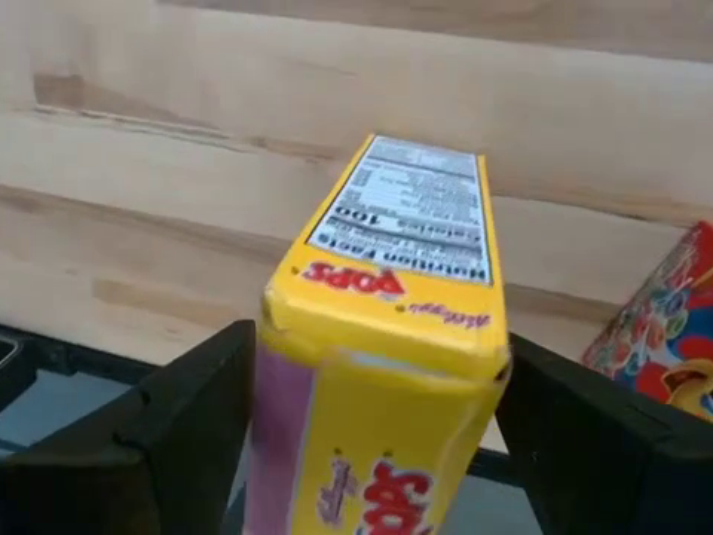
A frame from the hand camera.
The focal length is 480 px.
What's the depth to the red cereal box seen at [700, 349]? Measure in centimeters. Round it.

15 cm

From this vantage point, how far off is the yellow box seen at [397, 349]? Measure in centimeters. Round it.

7 cm

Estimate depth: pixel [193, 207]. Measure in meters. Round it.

0.22 m

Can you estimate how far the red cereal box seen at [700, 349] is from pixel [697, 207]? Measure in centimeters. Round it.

6 cm

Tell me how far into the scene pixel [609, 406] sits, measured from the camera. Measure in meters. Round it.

0.07 m

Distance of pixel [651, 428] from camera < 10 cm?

Yes

